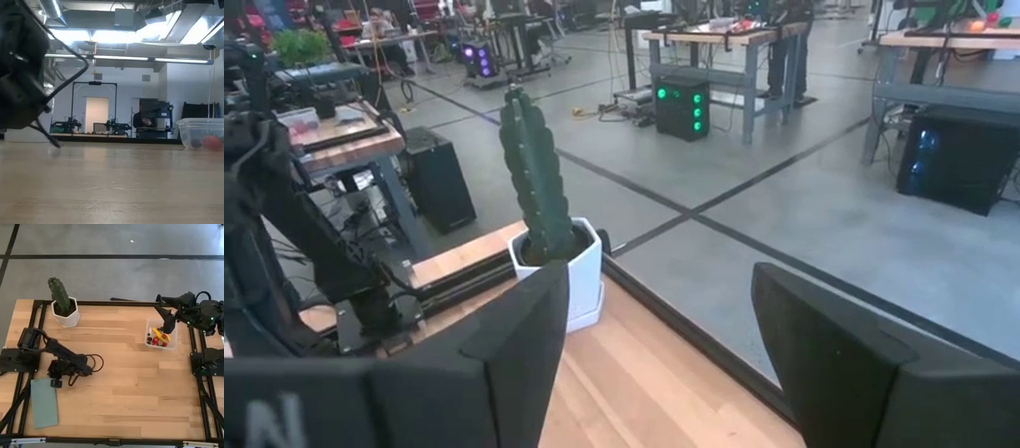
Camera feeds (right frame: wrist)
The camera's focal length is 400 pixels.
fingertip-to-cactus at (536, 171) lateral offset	Left by 12.0cm
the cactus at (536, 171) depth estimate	51.7cm
